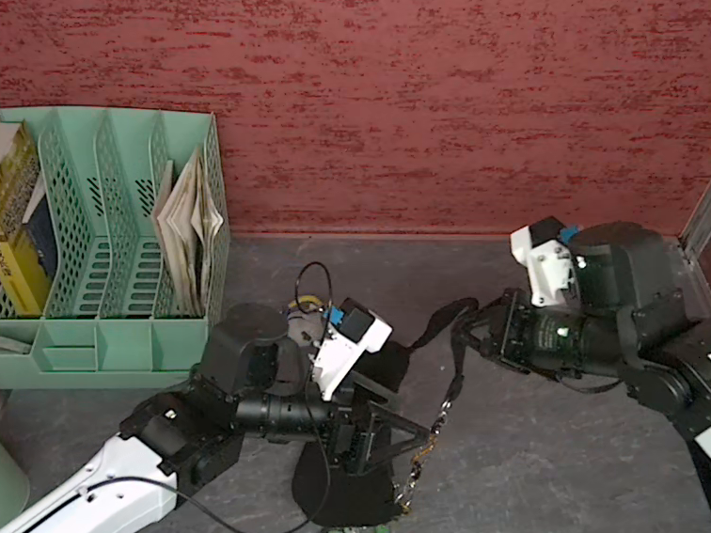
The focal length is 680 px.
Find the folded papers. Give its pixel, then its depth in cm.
(189, 218), 93.9 cm
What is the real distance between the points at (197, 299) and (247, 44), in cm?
38.6
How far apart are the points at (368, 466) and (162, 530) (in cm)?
40.6
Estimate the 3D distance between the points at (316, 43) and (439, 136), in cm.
25.6
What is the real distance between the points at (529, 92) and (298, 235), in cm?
47.3
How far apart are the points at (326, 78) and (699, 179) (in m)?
0.67
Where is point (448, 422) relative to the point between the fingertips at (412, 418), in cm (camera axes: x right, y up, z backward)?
4.3, -1.1, -4.0
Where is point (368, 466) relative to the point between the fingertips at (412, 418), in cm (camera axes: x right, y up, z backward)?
-4.8, -3.3, 6.5
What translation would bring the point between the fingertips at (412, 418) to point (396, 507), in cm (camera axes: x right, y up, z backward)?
-0.6, -12.8, -12.6
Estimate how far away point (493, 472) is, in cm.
95.5
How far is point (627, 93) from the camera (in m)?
1.04
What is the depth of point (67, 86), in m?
1.03
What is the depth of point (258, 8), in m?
0.94
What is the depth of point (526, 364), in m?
0.61
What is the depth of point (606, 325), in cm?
55.3
